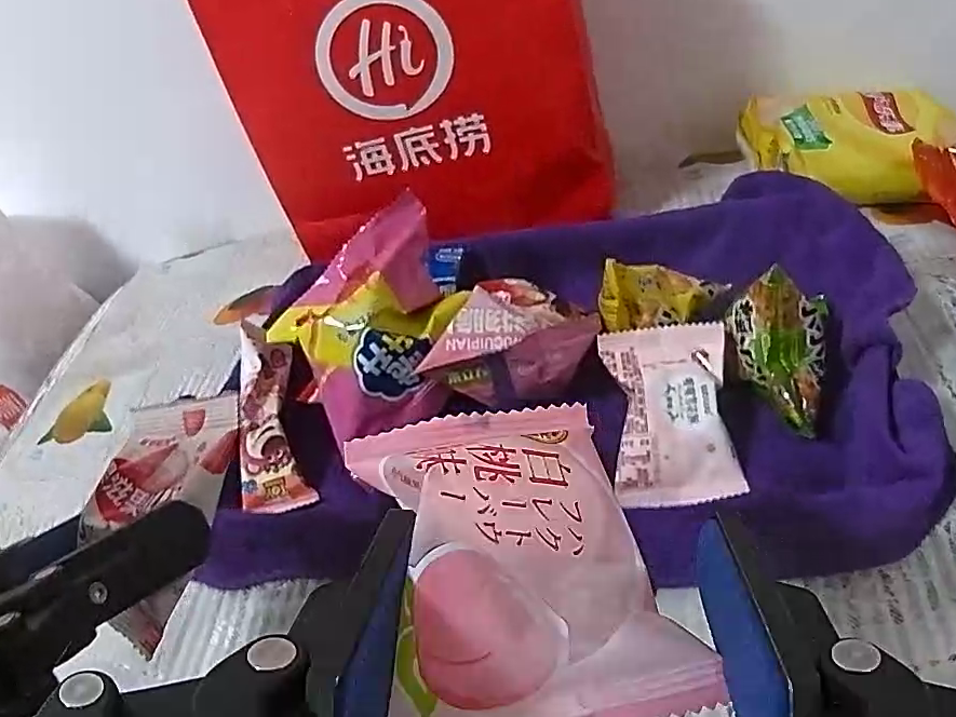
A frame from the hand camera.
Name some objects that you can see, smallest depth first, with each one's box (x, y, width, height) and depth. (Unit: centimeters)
- green candy packet: [724, 265, 106, 172], 25.7 cm
- light pink snack packet: [597, 322, 152, 186], 26.0 cm
- pink yellow snack bag: [266, 192, 198, 251], 27.6 cm
- yellow chip bag: [597, 258, 127, 75], 28.6 cm

